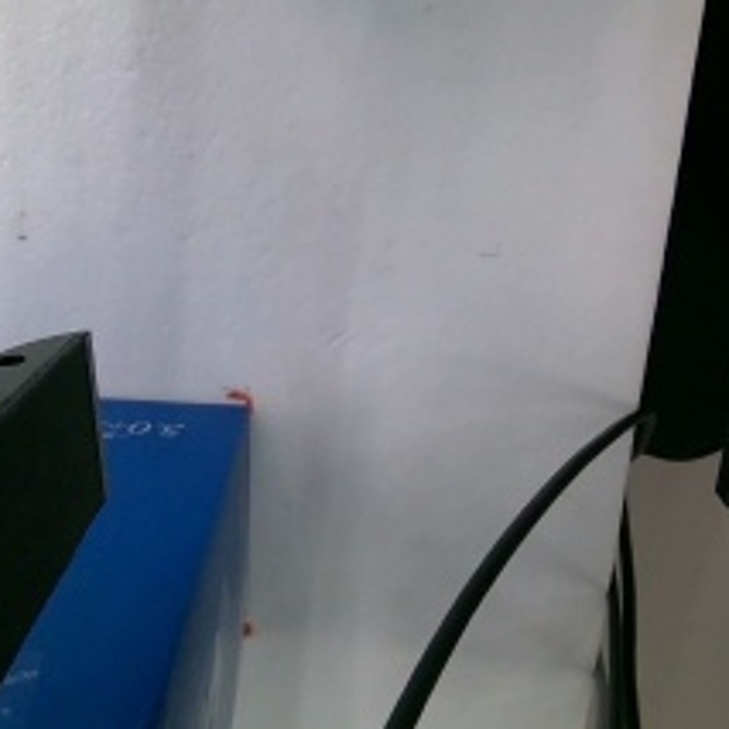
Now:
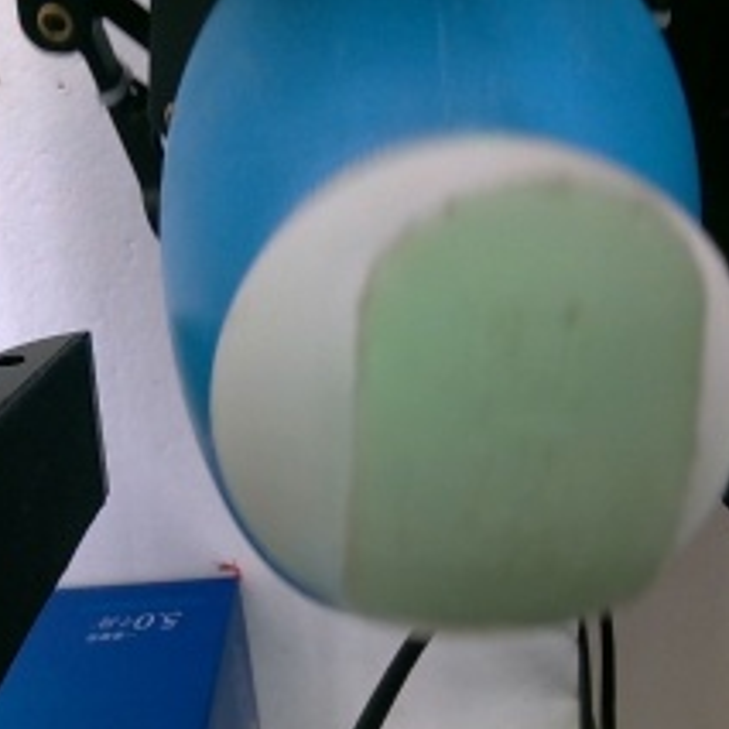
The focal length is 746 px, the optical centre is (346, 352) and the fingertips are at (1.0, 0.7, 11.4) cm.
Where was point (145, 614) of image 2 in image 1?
[141, 422]
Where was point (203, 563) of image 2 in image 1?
[212, 386]
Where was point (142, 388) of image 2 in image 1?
[174, 156]
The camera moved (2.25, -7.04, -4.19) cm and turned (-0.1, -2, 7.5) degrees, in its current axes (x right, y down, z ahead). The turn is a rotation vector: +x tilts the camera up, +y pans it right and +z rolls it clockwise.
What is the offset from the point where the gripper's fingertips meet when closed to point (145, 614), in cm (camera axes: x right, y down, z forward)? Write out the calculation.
Match in image 1: (141, 422)
Lens distortion: small
Without the rotation = (141, 422) rotated by (0.1, 2, -7.5) degrees = (179, 444)
Parallax in y = 444 − 614 = -170 px
Pixels from centre = 444 − 352 = 92 px
Depth = (focal length × move down − pixels from centre × move ahead) ÷ parallax = (746 × (-7.04) − 92 × (-4.19)) ÷ (-170) = (-5251.84 − (-385.48)) ÷ (-170) = -4866.36 ÷ (-170) = 28.6 cm
Right of the camera = (x − centre x) × depth ÷ focal length = (145 − 346) × 28.6 ÷ 746 = -7.7 cm
Down from the camera = (y − centre y) × depth ÷ focal length = (614 − 352) × 28.6 ÷ 746 = 10.0 cm
Offset = (right, down, depth) − fingertips = (-7.7, 10.0, 28.6) − (1.0, 0.7, 11.4) = (-8.7, 9.3, 17.2) cm
Between the fingers? no
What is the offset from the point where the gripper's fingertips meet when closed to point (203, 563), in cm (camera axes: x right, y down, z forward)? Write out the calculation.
Match in image 1: (212, 386)
Lens distortion: small
Without the rotation = (212, 386) rotated by (0.1, 2, -7.5) degrees = (244, 400)
Parallax in y = 400 − 563 = -163 px
Pixels from centre = 400 − 352 = 48 px
Depth = (focal length × move down − pixels from centre × move ahead) ÷ parallax = (746 × (-7.04) − 48 × (-4.19)) ÷ (-163) = (-5251.84 − (-201.12)) ÷ (-163) = -5050.72 ÷ (-163) = 31.0 cm
Right of the camera = (x − centre x) × depth ÷ focal length = (203 − 346) × 31.0 ÷ 746 = -5.9 cm
Down from the camera = (y − centre y) × depth ÷ focal length = (563 − 352) × 31.0 ÷ 746 = 8.8 cm
Offset = (right, down, depth) − fingertips = (-5.9, 8.8, 31.0) − (1.0, 0.7, 11.4) = (-6.9, 8.1, 19.6) cm
Between the fingers? no
